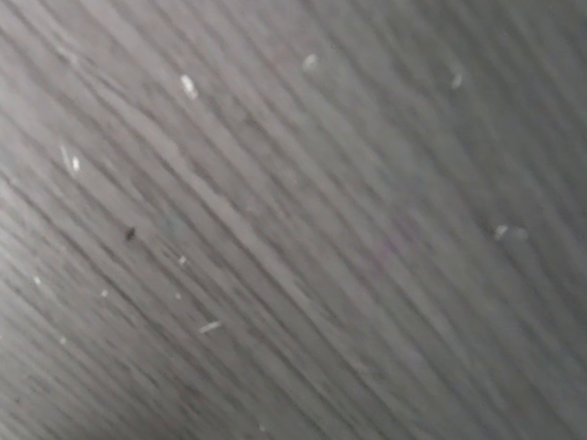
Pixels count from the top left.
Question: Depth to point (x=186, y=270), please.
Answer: 8.1 centimetres

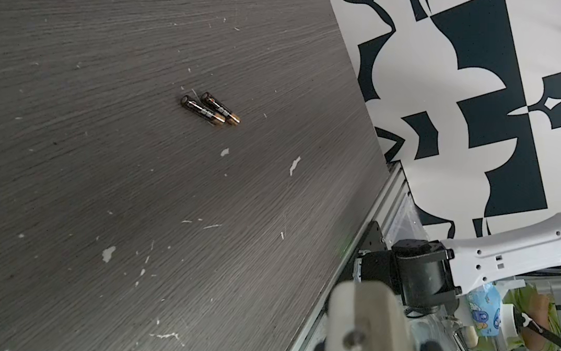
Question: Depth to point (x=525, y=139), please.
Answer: 59.5 centimetres

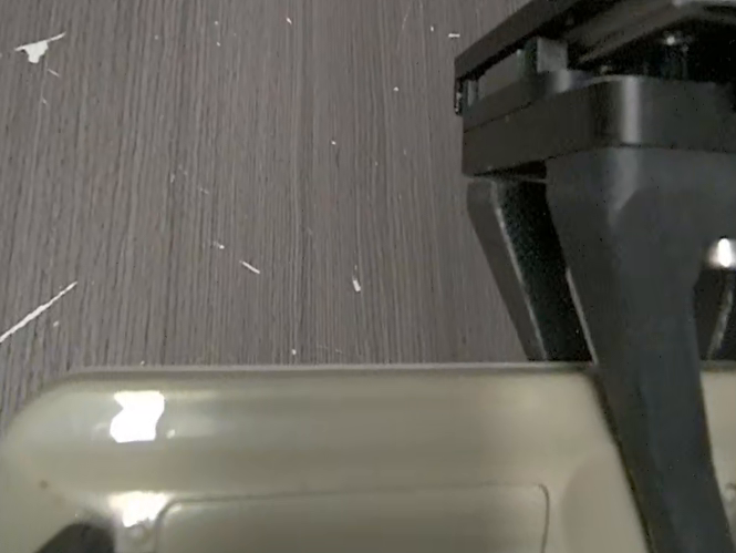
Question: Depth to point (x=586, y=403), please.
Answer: 11.8 centimetres

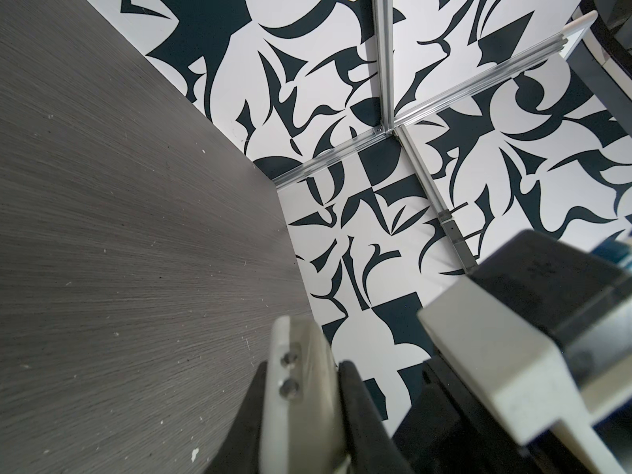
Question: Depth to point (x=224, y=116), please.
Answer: 61.1 centimetres

